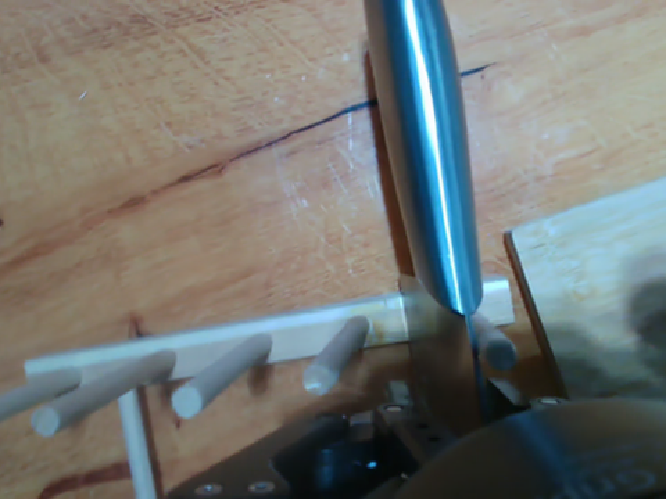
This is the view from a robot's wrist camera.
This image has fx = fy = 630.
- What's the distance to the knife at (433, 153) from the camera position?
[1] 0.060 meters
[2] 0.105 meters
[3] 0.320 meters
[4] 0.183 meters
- [4]
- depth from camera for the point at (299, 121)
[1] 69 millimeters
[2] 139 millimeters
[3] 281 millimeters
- [3]
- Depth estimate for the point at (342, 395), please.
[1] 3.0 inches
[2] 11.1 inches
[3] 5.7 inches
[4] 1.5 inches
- [2]
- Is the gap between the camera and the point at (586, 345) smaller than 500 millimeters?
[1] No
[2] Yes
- [2]
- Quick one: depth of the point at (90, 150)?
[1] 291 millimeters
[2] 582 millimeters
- [1]
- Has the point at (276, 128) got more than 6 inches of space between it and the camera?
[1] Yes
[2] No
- [1]
